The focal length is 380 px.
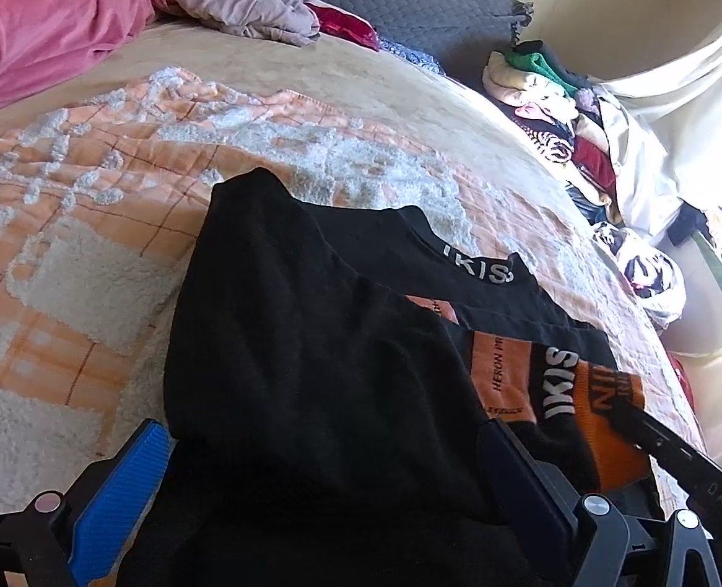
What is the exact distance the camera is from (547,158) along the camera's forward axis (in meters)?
1.413

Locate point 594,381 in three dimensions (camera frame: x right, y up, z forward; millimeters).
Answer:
(146, -50, 199)

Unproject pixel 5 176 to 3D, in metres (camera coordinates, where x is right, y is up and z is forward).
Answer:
(-0.264, 0.098, 0.184)

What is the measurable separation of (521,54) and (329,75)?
1.343 metres

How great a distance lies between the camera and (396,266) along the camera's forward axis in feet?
0.936

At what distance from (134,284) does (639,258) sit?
1.714m

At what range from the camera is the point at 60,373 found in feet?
0.457

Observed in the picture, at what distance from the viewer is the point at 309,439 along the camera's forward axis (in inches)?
5.18

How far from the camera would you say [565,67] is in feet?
5.025

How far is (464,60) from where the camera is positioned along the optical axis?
5.399ft

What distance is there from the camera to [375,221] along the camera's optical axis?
0.308m

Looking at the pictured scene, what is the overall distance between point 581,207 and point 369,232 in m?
1.670

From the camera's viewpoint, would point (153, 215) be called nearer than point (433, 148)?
Yes

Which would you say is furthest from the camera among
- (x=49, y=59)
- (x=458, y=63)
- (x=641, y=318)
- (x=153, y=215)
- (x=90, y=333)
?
(x=458, y=63)

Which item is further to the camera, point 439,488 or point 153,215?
point 153,215

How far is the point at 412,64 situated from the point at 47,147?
1517 millimetres

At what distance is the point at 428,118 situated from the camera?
2.491 ft

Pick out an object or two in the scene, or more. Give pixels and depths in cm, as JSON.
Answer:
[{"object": "black sweatshirt", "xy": [321, 347], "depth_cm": 16.5}]
